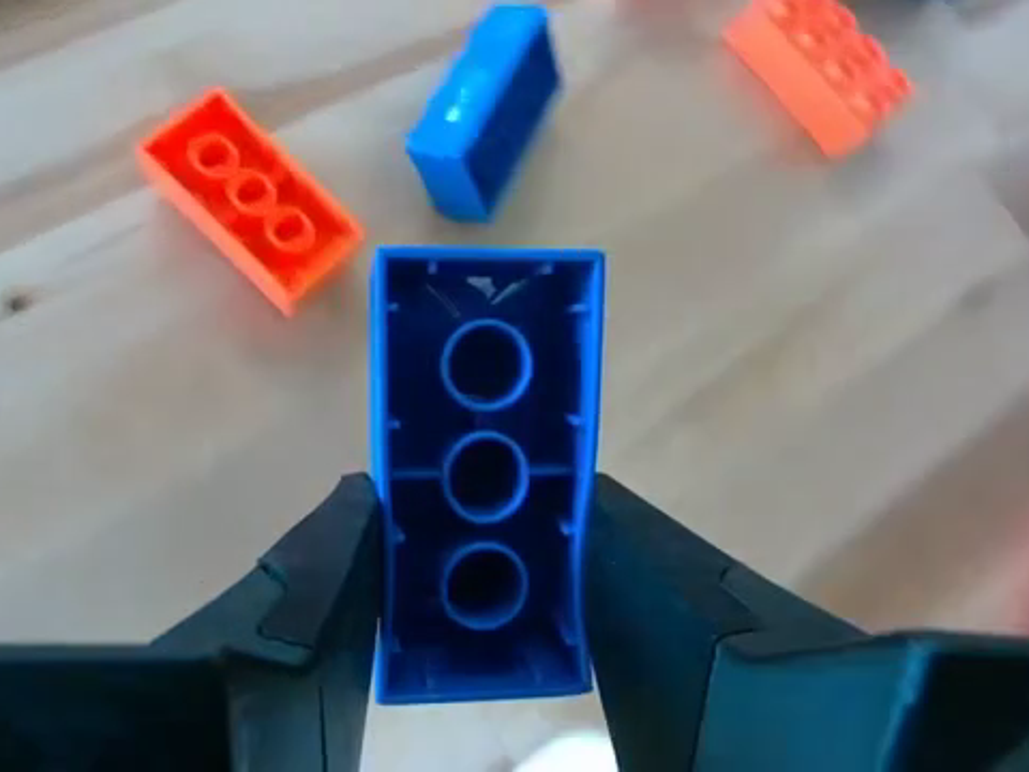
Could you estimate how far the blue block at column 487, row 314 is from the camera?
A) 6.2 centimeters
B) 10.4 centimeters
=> B) 10.4 centimeters
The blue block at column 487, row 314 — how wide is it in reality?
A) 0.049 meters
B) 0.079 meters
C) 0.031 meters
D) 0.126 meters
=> C) 0.031 meters
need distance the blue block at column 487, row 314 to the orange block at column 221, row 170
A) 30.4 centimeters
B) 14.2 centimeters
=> B) 14.2 centimeters
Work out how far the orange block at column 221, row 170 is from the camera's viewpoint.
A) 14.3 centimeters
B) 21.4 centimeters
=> B) 21.4 centimeters
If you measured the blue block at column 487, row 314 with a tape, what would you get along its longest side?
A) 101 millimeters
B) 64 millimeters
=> B) 64 millimeters
